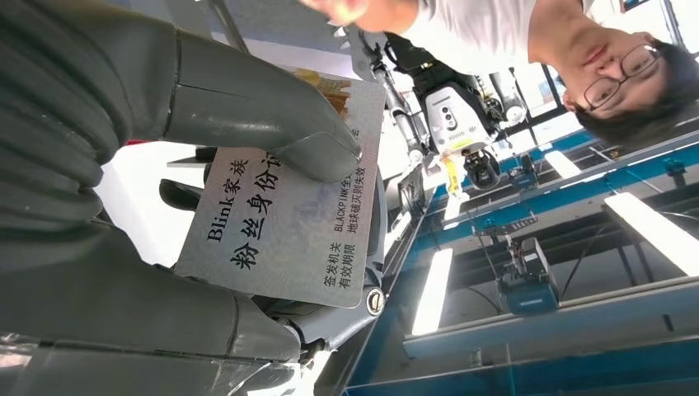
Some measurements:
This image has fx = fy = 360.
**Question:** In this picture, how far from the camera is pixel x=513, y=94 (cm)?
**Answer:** 188.6 centimetres or so.

